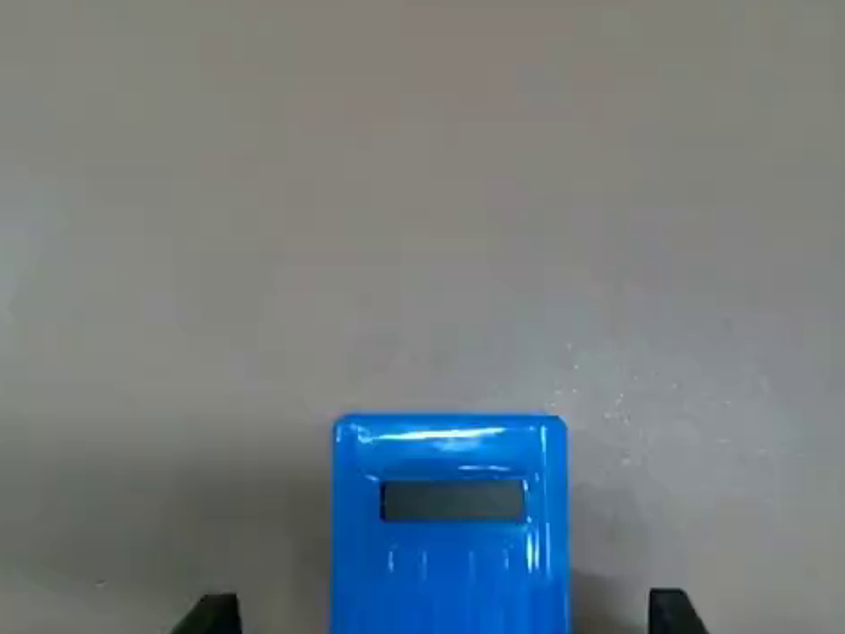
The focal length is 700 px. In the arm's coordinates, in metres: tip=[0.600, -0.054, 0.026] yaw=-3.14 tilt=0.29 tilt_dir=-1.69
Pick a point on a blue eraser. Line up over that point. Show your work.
Blue eraser: pixel (452, 584)
Where the gripper would land: (451, 597)
Error right in the image ≈ 0.000 m
Error up in the image ≈ 0.005 m
Image right, in the arm's axes = (cos(yaw), sin(yaw)) = (cos(-3.14), sin(-3.14)) = (-1.000, -0.002)
Image up, in the arm's axes = (-sin(yaw), cos(yaw)) = (0.002, -1.000)
Move = error right · image right + error up · image up = 0.000 · (-1.000, -0.002) + 0.005 · (0.002, -1.000) = (0.000, -0.005) m
Goal = tip + move = (0.600, -0.054) + (0.000, -0.005) = (0.600, -0.059) m
Length of the move = √(0.000² + (-0.005)²) = 0.005 m
Lined up before the move (within 0.02 m)? 0.005 < 0.02, so yes
